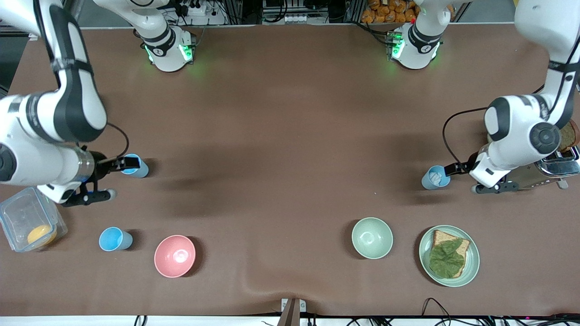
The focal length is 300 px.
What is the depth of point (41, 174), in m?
0.551
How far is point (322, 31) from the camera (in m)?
1.327
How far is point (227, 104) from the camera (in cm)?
121.7
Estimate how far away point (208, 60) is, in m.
1.293
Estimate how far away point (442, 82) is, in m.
1.232
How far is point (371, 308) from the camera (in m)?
0.947
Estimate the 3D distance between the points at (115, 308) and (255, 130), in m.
0.764
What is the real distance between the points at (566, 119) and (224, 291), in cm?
104.4
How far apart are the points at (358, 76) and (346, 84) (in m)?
0.068
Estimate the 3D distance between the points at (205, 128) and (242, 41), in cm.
44.2
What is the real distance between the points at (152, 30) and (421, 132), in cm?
107.0
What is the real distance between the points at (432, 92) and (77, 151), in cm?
120.6
